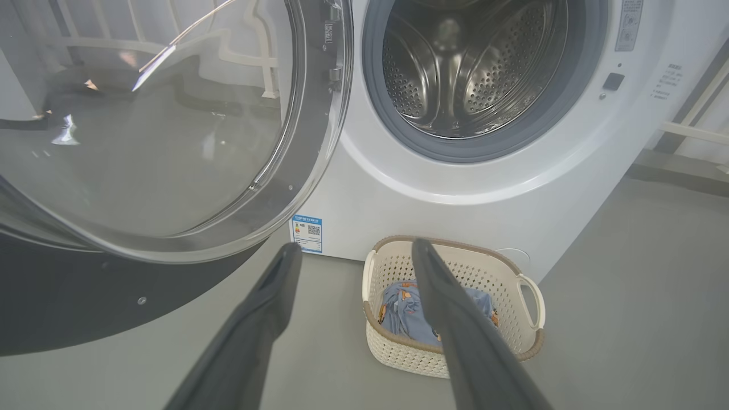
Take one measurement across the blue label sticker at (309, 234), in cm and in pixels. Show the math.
True size ~ 6.5 cm
Edges: (292, 234), (321, 234)
Size in pixels = 321 - 292 = 29 px
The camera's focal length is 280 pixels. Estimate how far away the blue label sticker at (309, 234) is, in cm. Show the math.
Distance = focal length * true size / size in pixels = 280 * 6.5 / 29 = 62.8 cm
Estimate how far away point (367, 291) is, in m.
0.437
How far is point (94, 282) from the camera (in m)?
0.204
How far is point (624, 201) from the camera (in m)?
0.992
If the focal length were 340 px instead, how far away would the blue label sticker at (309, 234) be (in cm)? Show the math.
Distance = focal length * true size / size in pixels = 340 * 6.5 / 29 = 76.2 cm
